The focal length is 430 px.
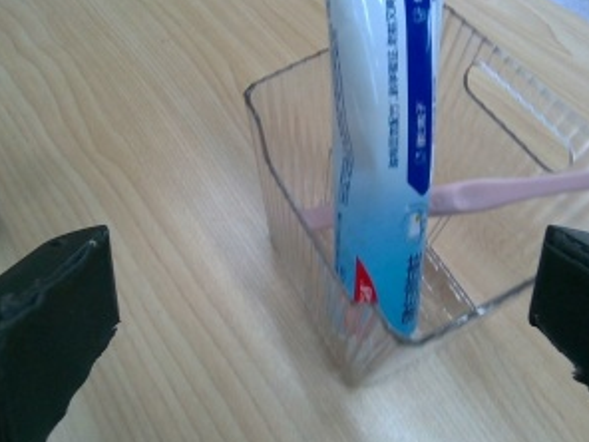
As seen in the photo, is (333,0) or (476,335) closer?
(333,0)

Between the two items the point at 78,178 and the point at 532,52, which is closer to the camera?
the point at 78,178

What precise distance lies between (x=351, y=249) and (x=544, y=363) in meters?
0.123

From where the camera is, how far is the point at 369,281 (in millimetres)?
174

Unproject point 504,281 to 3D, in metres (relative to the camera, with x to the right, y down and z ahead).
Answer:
(0.114, 0.033, 0.237)

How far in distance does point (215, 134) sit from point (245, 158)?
29 mm

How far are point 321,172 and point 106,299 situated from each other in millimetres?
163

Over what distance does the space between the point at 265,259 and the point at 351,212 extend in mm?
85

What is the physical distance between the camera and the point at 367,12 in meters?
0.145

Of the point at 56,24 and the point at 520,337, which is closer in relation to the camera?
the point at 520,337

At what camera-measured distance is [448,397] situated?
20.8 centimetres

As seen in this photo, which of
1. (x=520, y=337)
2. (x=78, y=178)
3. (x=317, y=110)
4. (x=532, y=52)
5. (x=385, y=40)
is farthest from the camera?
(x=532, y=52)

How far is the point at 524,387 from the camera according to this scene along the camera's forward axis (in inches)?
8.27

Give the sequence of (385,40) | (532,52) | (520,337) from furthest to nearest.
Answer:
1. (532,52)
2. (520,337)
3. (385,40)

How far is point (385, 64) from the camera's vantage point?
14.7 cm

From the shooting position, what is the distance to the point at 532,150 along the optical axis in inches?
6.61

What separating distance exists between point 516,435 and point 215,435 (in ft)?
0.450

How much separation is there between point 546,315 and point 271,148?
136 mm

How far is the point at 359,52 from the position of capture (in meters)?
0.148

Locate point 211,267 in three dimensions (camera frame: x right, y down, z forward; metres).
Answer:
(-0.046, 0.026, 0.240)

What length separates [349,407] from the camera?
20.5 centimetres

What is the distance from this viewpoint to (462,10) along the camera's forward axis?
358 millimetres

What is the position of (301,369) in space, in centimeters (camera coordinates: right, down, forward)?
(0.3, 7.3, 21.3)
